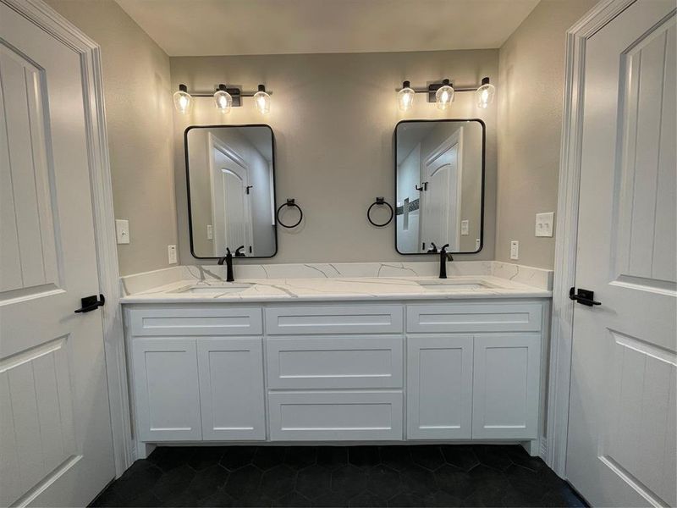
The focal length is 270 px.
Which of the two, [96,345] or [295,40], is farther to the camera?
[295,40]

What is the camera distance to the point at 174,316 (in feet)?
4.53

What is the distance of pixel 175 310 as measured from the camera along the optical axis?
4.52 ft

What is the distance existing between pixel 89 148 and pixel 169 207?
59 centimetres

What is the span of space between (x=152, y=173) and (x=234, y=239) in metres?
0.61

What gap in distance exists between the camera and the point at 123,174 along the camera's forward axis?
1.41m

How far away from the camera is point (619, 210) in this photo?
41.1 inches

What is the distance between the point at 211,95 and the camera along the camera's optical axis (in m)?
1.81

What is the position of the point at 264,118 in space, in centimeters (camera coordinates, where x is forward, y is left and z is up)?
(182, 50, 93)

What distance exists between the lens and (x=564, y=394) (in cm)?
130

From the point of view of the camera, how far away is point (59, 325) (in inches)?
43.2

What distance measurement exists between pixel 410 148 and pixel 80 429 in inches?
90.5

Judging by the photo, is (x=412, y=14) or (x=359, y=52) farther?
(x=359, y=52)

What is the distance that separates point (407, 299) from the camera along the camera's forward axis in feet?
4.48

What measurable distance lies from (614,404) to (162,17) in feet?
9.37

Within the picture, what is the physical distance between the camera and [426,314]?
1374 millimetres

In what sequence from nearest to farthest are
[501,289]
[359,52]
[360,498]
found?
[360,498] < [501,289] < [359,52]

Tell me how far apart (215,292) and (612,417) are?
1.98 m

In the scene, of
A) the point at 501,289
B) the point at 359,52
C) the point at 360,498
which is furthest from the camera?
the point at 359,52

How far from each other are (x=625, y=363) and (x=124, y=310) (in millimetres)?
2250

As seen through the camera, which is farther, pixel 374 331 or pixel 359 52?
pixel 359 52

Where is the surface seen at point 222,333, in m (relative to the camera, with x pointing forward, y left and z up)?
(1.38, 0.60, -0.41)

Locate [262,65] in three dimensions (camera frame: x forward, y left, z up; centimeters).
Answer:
(178, 50, 125)
